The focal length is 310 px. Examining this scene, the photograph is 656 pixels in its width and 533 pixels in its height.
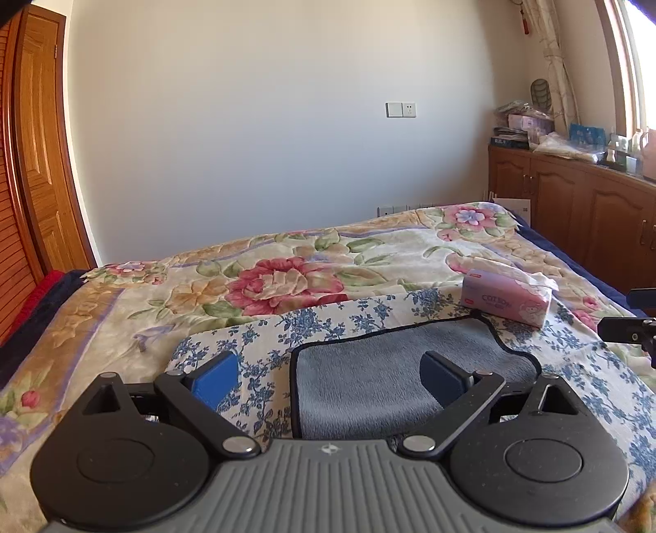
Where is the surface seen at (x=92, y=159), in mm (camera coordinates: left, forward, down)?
(1385, 1254, -722)

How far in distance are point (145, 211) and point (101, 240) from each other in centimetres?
39.0

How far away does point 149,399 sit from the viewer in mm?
83

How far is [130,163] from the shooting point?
133.3 cm

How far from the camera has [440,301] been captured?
52.1cm

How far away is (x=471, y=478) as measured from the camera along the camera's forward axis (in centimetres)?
4.7

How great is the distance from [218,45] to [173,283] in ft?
4.30

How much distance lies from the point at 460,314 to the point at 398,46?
5.186ft

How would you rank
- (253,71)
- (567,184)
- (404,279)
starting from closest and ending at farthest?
(404,279) < (567,184) < (253,71)

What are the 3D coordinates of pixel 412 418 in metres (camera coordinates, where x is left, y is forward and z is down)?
(-0.084, 0.286, 0.139)

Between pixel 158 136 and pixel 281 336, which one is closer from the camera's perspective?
pixel 281 336

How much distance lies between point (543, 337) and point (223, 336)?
1.724 feet

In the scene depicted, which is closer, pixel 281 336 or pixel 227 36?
pixel 281 336

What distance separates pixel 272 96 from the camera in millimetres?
1331

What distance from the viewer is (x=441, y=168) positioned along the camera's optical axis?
5.342 feet

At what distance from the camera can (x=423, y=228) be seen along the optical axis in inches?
34.34

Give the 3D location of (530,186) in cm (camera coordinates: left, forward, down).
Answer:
(-107.0, 132.3, -52.5)

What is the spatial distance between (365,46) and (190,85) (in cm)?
94.6

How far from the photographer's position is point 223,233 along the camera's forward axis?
1.62 meters

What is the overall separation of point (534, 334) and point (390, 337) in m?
0.23

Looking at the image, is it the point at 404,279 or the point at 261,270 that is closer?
the point at 404,279

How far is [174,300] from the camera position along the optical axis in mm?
654

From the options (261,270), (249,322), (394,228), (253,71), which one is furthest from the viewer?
(253,71)
